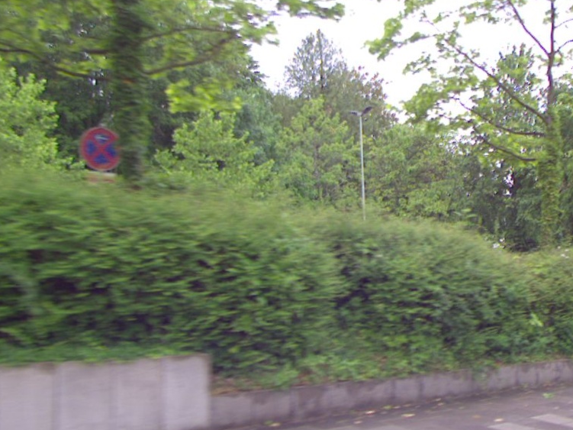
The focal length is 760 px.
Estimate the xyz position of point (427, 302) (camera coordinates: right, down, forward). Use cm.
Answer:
(182, 107, 954)

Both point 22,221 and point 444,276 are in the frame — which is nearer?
point 22,221

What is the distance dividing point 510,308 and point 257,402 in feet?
14.7

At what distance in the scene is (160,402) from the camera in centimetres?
691

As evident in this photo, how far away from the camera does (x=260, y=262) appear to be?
7.87m

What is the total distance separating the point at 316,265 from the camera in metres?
8.40

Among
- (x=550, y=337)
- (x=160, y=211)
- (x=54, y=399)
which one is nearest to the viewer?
(x=54, y=399)

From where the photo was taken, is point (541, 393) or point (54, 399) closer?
point (54, 399)

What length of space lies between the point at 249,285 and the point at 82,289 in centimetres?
171

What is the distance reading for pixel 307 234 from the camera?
356 inches

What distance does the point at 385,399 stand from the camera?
8640 millimetres

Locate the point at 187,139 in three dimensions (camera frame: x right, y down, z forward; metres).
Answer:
(-5.84, -4.27, 46.38)

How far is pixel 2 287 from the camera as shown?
6537 millimetres

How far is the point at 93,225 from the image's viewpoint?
671 centimetres

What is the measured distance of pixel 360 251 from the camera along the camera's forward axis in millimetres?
9918

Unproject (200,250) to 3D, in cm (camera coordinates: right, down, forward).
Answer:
(-82, 33, 733)

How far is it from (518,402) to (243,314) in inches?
143

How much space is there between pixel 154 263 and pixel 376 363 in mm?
3056

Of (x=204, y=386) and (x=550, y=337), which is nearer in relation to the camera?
(x=204, y=386)

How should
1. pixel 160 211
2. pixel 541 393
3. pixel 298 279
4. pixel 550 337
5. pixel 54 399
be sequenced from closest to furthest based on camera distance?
pixel 54 399
pixel 160 211
pixel 298 279
pixel 541 393
pixel 550 337

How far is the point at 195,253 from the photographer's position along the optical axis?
25.0 ft

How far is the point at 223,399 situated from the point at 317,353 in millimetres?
1619

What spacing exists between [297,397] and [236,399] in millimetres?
752
